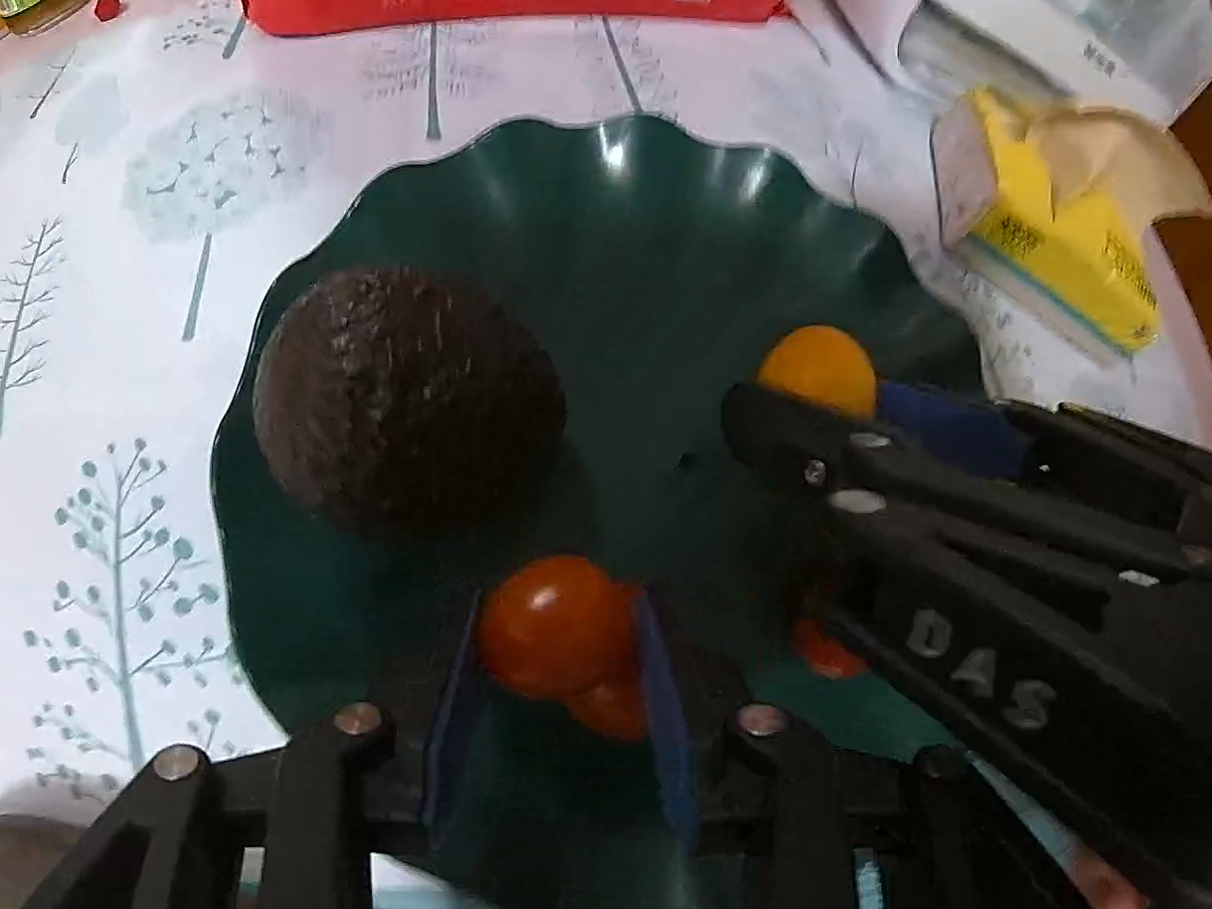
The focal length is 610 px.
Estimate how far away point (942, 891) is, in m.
0.043
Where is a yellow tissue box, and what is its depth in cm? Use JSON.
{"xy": [1021, 233], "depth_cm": 19.2}
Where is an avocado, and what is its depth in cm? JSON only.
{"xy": [408, 408], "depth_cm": 10.8}
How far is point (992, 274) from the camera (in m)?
0.221
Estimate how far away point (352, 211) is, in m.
0.156
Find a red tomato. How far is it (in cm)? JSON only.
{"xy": [557, 628], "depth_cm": 10.6}
